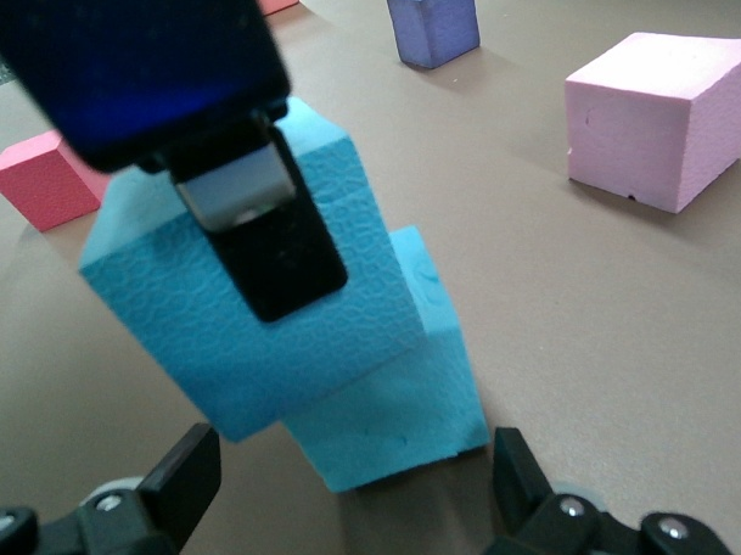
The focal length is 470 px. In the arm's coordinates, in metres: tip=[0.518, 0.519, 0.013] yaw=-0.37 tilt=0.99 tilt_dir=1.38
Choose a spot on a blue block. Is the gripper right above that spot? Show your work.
Blue block: pixel (250, 371)
Where the gripper would land: (380, 466)
Error right in the picture ≈ -0.007 m
Error up in the picture ≈ -0.015 m, after correcting for the viewing angle (in raw pixels, the point is above the landing spot)
Picture right, in the arm's axes = (cos(yaw), sin(yaw)) = (cos(-0.37), sin(-0.37)) = (0.932, -0.362)
Picture up, in the arm's axes = (-sin(yaw), cos(yaw)) = (0.362, 0.932)
Move = error right · picture right + error up · picture up = -0.007 · (0.932, -0.362) + (-0.015) · (0.362, 0.932) = (-0.012, -0.011) m
Goal = tip + move = (0.518, 0.519) + (-0.012, -0.011) = (0.506, 0.508) m
Distance to move = √((-0.012)² + (-0.011)²) = 0.016 m
Lined up (within 0.02 m)? 0.016 < 0.02, so yes
